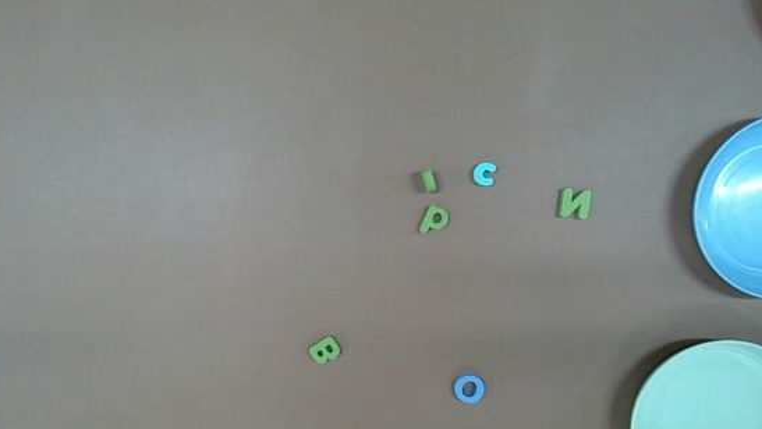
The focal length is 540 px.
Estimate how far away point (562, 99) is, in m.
0.586
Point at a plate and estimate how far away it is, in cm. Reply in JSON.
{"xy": [740, 191], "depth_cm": 58.5}
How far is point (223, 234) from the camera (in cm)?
61.2
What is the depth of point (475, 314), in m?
0.615
